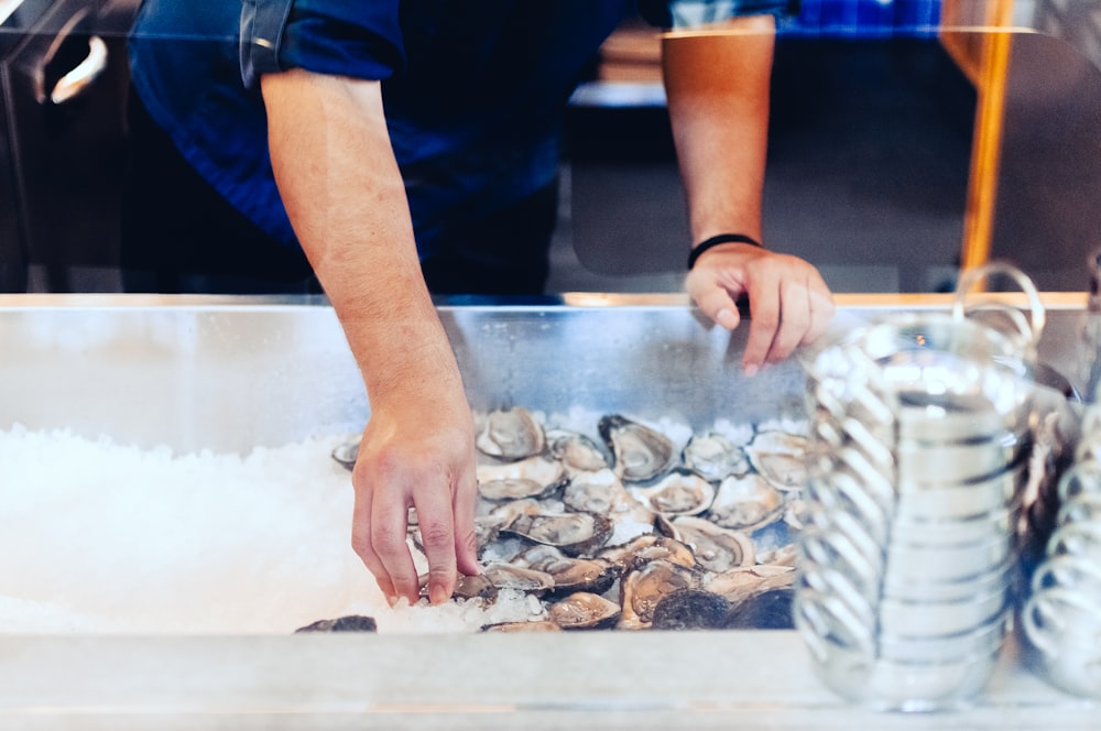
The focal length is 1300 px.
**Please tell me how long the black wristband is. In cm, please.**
about 5.8 cm

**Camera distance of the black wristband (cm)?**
about 113.5 cm

